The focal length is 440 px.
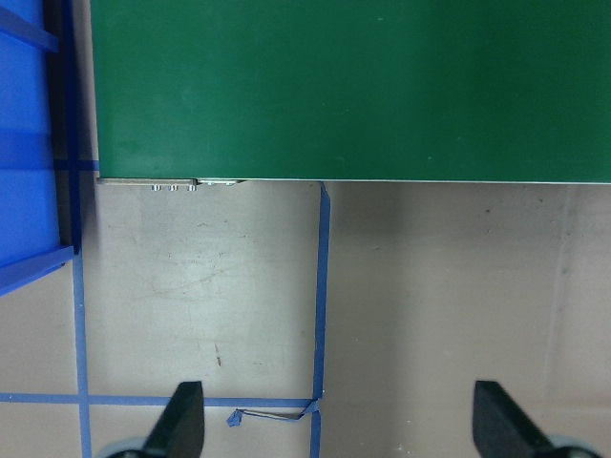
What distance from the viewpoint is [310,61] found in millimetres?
343

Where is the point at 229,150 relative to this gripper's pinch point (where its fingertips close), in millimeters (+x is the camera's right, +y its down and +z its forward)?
(-75, -121, 191)

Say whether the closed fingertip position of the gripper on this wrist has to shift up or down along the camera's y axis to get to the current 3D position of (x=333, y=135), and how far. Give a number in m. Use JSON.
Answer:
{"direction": "up", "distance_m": 0.133}

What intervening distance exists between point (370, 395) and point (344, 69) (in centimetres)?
32.2

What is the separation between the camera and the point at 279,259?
0.438 meters

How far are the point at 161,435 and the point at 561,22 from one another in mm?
395

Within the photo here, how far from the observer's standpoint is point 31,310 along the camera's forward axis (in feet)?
1.440

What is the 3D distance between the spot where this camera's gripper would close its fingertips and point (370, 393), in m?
0.326

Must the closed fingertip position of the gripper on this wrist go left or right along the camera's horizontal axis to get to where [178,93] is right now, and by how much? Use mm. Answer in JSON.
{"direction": "left", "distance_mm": 113}

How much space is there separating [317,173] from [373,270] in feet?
0.445

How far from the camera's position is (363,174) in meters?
0.355

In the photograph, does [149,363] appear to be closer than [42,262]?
No

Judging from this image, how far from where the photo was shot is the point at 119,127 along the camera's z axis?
1.136 ft

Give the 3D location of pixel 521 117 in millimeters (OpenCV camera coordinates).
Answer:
(171, -91, 354)

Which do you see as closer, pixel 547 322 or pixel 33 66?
pixel 33 66

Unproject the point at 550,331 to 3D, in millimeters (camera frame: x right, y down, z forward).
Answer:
(250, 104, 457)

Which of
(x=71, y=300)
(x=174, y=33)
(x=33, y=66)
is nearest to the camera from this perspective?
(x=174, y=33)

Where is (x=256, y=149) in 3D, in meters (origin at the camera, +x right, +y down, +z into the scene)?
(-0.041, -0.065, 0.351)

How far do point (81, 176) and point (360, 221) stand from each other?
0.886ft

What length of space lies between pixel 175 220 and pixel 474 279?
30.3 cm

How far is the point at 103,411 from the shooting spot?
0.457m

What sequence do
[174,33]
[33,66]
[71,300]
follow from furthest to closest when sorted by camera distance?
[71,300], [33,66], [174,33]

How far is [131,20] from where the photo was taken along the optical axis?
33.5 centimetres

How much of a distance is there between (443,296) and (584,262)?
0.481 feet

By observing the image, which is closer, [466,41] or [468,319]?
[466,41]

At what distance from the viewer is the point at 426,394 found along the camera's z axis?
46.4 centimetres

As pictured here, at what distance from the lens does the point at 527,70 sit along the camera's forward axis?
13.75 inches
